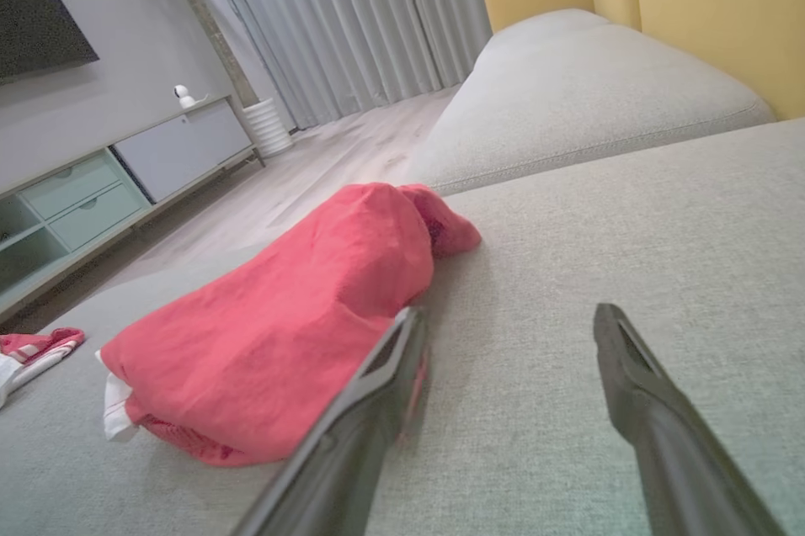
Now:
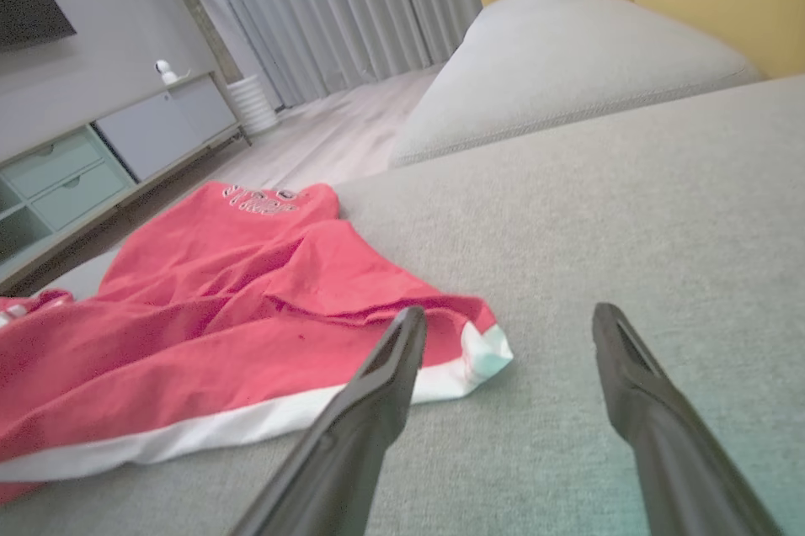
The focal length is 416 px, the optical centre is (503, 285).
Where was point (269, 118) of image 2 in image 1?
[283, 140]
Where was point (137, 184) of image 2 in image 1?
[153, 205]
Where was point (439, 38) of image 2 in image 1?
[449, 62]
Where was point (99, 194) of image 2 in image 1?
[116, 215]
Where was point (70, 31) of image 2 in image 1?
[93, 57]
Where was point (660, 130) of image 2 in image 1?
[671, 179]
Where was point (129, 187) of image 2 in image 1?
[145, 208]
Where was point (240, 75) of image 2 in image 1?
[256, 98]
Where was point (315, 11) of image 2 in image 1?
[329, 37]
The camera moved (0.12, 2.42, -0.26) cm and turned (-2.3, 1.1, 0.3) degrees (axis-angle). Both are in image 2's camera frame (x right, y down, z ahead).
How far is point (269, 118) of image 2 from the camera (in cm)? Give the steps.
In image 1: (283, 140)
Lens distortion: small
With the camera's turn undone = (283, 140) rotated by (2.3, -1.1, -0.3) degrees = (268, 121)
Disparity in y = 121 − 118 = 3 px, too small to triangulate
Depth ≈ 302.9 cm
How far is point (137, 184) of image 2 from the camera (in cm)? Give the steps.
In image 1: (153, 205)
Lens distortion: too large to triangulate
Depth ≈ 197.9 cm
